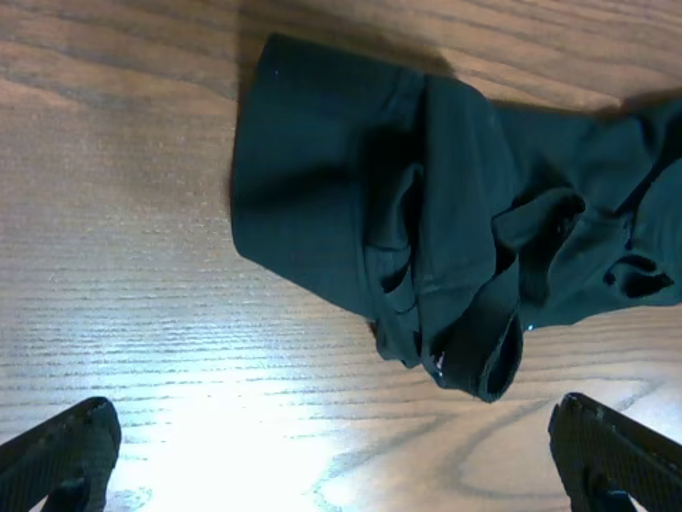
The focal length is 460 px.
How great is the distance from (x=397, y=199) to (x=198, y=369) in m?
0.14

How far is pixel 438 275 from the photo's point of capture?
0.682ft

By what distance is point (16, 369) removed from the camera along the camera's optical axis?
0.705ft

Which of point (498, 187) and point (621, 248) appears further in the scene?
point (621, 248)

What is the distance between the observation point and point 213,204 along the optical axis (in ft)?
0.77

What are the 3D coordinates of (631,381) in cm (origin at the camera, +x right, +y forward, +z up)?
(22.1, 35.1, -9.6)

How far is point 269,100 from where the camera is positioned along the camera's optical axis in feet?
0.75

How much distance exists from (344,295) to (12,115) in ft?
0.56

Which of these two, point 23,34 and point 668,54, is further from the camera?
point 668,54

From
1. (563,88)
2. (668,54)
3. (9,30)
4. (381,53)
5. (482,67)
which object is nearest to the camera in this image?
(9,30)

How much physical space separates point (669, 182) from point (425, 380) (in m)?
0.20

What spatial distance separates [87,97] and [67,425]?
18.2 centimetres

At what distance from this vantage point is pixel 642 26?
0.31 meters

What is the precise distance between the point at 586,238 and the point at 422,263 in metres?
0.12

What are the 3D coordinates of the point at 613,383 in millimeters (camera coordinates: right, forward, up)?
(203, 344, -95)

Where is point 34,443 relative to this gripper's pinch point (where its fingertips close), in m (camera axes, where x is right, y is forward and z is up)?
(-0.045, -0.025, 0.005)

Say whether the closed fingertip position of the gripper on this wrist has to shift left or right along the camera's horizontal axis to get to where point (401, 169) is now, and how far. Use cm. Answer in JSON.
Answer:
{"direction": "right", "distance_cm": 3.0}

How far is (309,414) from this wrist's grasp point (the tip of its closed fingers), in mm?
182

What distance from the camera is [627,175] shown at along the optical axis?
0.948 feet

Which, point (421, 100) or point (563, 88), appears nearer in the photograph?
point (421, 100)

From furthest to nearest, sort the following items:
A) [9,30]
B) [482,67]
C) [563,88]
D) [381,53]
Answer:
1. [563,88]
2. [482,67]
3. [381,53]
4. [9,30]

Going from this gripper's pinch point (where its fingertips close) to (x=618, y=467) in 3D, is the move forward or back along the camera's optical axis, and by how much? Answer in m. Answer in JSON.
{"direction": "back", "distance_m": 0.021}

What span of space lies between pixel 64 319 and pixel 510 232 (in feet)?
0.76

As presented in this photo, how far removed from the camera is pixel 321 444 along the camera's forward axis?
0.893 feet

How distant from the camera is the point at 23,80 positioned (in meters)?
0.20

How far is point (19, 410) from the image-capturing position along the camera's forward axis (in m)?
0.22

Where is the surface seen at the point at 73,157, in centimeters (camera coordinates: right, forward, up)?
(-12.5, 21.2, 4.6)
